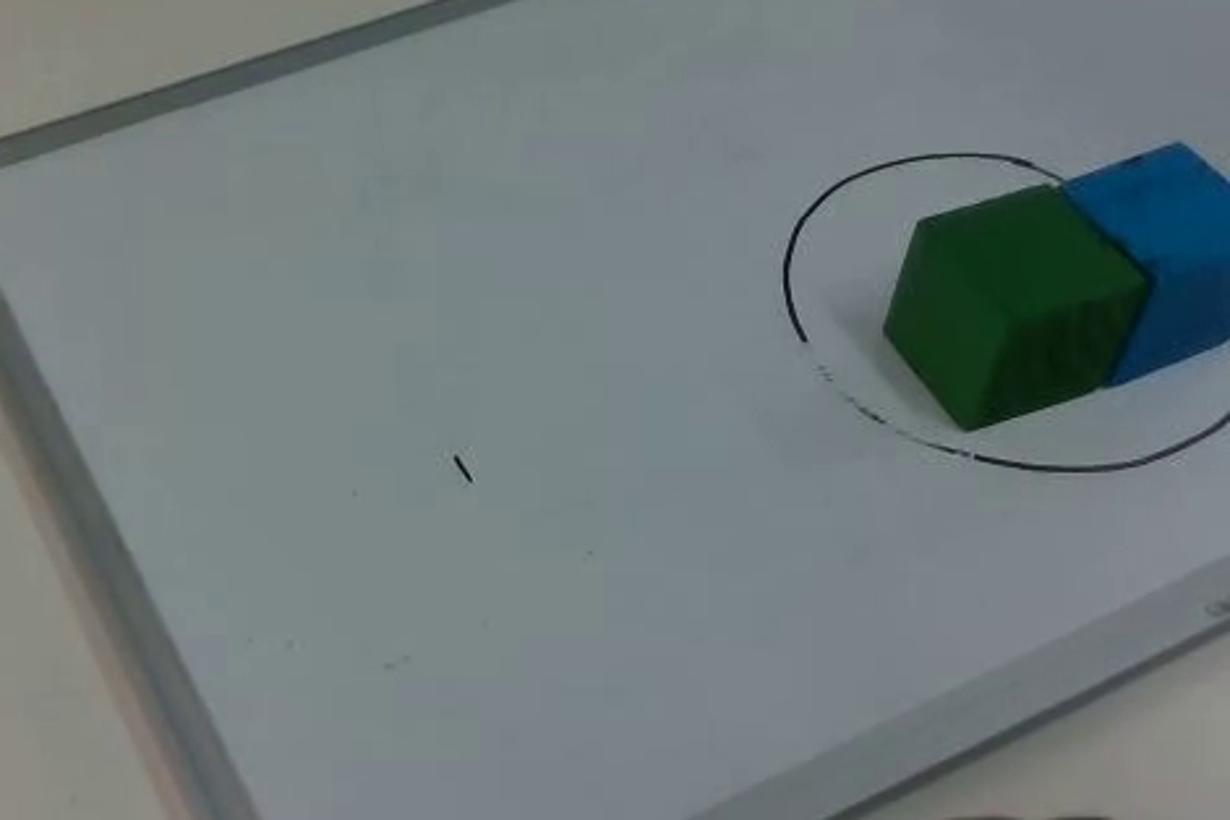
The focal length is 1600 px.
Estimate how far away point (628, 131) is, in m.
0.618
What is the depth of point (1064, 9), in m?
0.658
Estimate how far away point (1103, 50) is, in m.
0.639
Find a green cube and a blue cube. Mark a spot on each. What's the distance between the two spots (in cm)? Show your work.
Green cube: pixel (1009, 309), depth ≈ 47.7 cm
Blue cube: pixel (1166, 262), depth ≈ 48.6 cm
Gap in the image plane ≈ 5.2 cm
Depth gap = 48.6 - 47.7 = 0.9 cm
Distance = √(gap in the image plane² + depth gap²) = √(5.2² + 0.9²) = 5.3 cm
